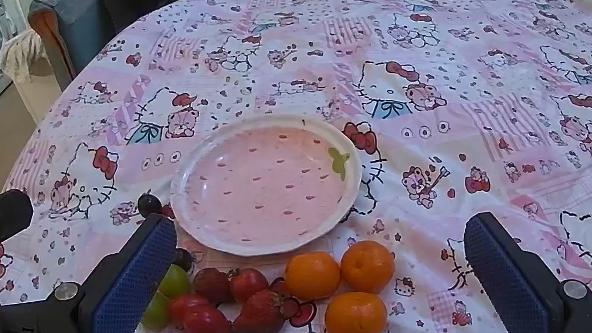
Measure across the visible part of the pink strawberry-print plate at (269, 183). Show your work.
Real size ≈ 19.4 cm
Opposite edges: (174, 212), (358, 158)
Size in the image = √((358 − 174)² + (212 − 158)²) = 192 px
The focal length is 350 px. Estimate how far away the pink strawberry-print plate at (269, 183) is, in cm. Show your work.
Depth = focal length × real size ÷ size in the image = 350 × 19.4 ÷ 192 = 35.4 cm
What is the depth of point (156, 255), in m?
0.095
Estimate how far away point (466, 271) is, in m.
0.242
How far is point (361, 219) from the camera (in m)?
0.310
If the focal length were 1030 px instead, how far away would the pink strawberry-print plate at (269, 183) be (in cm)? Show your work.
Depth = focal length × real size ÷ size in the image = 1030 × 19.4 ÷ 192 = 104.1 cm
